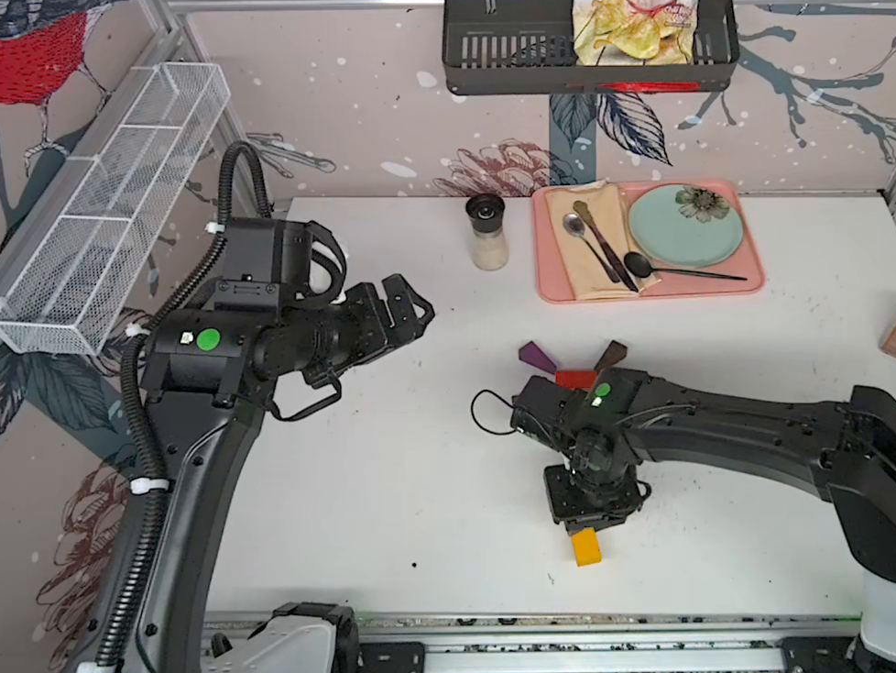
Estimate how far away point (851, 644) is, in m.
0.753
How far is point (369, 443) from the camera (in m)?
0.937
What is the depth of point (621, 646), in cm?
77.7
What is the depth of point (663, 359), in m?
1.011
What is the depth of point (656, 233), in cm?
115.2
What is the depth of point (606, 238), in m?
1.163
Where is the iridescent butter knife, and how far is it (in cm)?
(627, 279), 110.4 cm
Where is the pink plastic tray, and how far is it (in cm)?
(616, 241), 115.3 cm
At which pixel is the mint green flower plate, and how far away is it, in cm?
(669, 226), 117.4 cm
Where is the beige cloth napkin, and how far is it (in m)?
(587, 277), 1.106 m
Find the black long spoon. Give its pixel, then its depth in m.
(637, 263), 1.108 m
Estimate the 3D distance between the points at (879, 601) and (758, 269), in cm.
61.7
